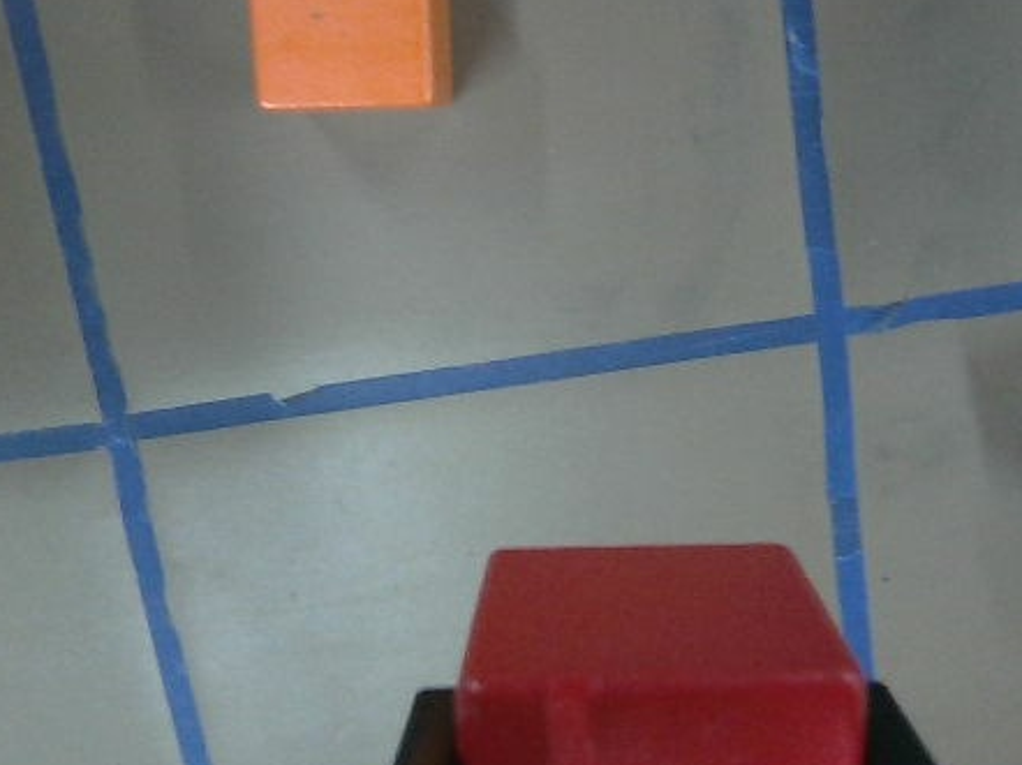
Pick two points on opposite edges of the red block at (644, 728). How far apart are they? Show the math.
Real span ≈ 5.0 cm
Edge pixels: (458, 728), (863, 728)
Span in the image = 863 − 458 = 405 px
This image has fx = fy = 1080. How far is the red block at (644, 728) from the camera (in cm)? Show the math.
Depth = focal length × real span ÷ span in the image = 1080 × 5.0 ÷ 405 = 13.3 cm
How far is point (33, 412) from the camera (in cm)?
36.8
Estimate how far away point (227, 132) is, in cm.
34.6
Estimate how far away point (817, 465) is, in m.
0.371
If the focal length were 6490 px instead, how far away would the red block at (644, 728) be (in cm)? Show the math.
Depth = focal length × real span ÷ span in the image = 6490 × 5.0 ÷ 405 = 80.1 cm
